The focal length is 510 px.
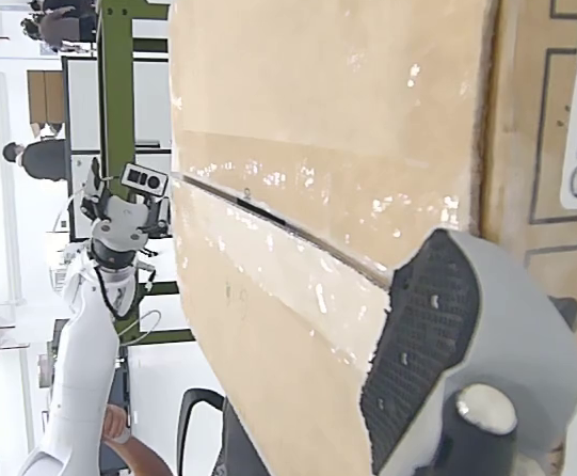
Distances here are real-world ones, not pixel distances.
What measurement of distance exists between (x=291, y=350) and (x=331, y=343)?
0.122 feet

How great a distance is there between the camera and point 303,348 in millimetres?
191

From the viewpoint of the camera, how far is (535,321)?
8.8cm

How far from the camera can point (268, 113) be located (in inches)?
7.95

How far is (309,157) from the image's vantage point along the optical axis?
0.173 m

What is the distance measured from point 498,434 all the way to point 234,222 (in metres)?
0.193

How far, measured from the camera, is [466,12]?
10.1cm

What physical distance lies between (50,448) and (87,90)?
1.472m

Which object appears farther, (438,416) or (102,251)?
(102,251)

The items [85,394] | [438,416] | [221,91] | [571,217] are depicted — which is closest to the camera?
[438,416]

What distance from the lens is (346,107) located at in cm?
14.6

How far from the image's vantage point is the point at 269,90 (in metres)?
0.197

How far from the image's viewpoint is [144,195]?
0.673 meters

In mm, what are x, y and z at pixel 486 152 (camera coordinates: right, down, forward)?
(36, -16, 101)

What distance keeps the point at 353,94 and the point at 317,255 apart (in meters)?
0.056

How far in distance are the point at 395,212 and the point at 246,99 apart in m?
0.117

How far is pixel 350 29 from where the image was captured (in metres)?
0.136

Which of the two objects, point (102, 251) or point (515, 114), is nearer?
point (515, 114)

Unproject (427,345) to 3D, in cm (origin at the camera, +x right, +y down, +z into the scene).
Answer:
(2.4, 1.9, 9.4)

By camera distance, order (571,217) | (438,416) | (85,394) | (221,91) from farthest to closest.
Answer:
(85,394) → (221,91) → (571,217) → (438,416)

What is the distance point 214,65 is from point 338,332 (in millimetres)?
165

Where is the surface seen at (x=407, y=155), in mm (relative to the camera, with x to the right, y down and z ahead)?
(26, -19, 122)
